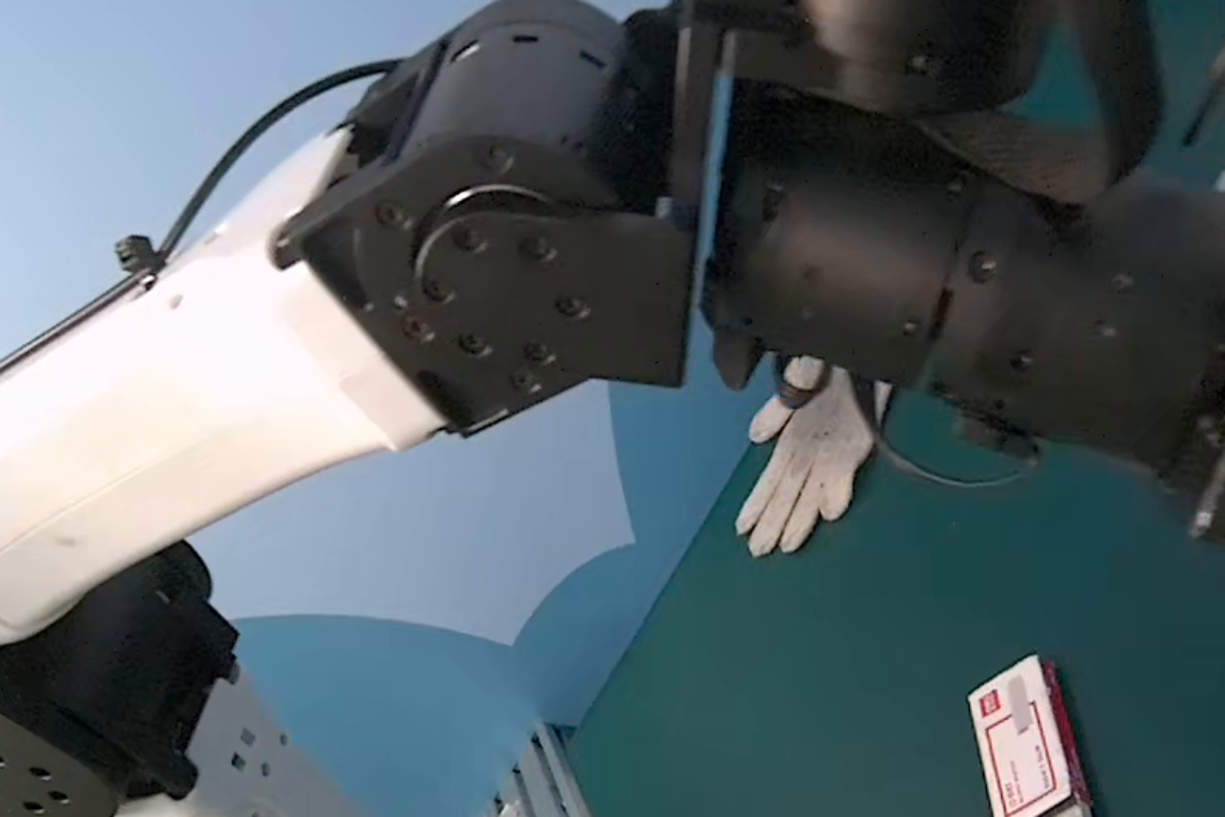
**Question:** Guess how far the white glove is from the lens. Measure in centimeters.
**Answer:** 70.7 cm

